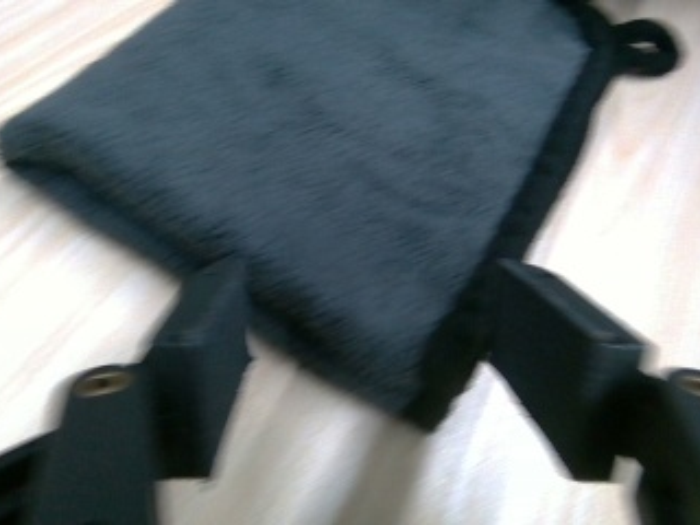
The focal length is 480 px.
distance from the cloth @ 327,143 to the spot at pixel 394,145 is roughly 23 mm
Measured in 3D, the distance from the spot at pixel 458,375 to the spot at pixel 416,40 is 137 mm.
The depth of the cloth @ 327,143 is 158 mm.
